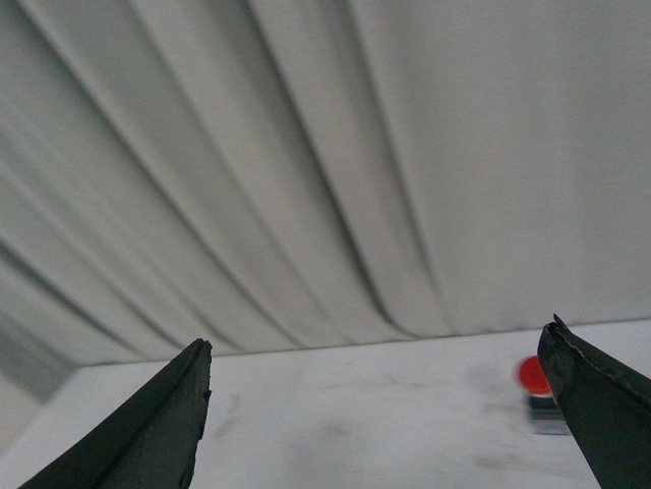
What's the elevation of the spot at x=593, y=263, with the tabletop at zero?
It's 104 millimeters up.
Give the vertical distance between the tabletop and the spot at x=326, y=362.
Its height is 0 millimeters.
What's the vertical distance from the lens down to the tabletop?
The camera is at 399 millimeters.
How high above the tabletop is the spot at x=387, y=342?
Its height is 0 millimeters.
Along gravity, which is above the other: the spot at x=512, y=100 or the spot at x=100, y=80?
It's the spot at x=100, y=80.
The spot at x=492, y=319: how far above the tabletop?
Its height is 33 millimeters.
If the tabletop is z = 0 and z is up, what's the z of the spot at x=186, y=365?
Its height is 351 millimeters.
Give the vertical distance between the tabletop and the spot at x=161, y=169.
Its height is 329 millimeters.
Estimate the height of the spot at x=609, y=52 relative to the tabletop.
It's 291 millimeters up.
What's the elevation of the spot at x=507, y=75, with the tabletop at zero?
Its height is 299 millimeters.
